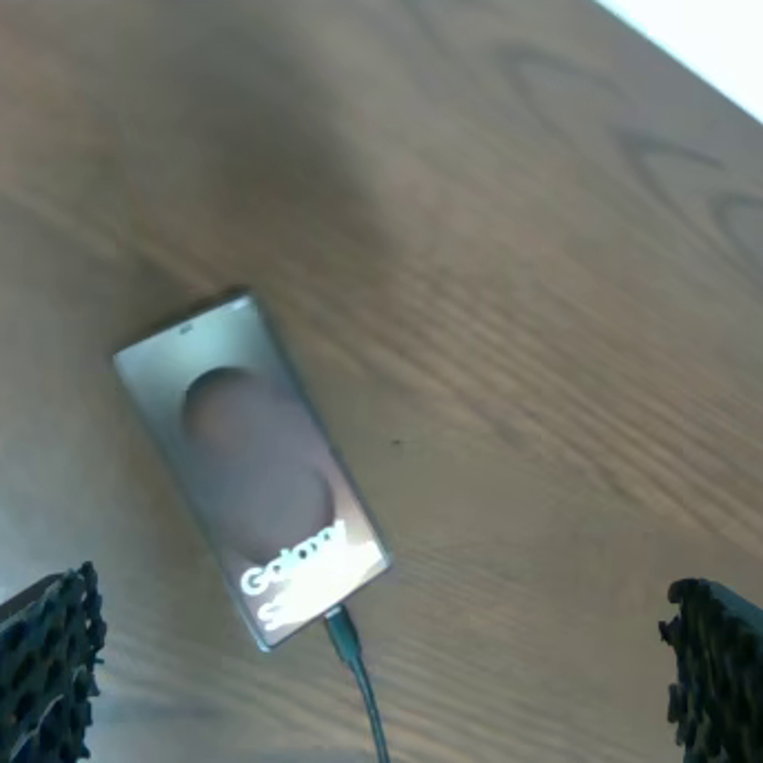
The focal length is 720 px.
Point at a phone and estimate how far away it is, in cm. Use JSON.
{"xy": [282, 517], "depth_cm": 35.6}
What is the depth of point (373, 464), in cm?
39.2
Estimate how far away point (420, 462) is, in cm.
40.5
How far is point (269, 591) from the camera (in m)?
0.348
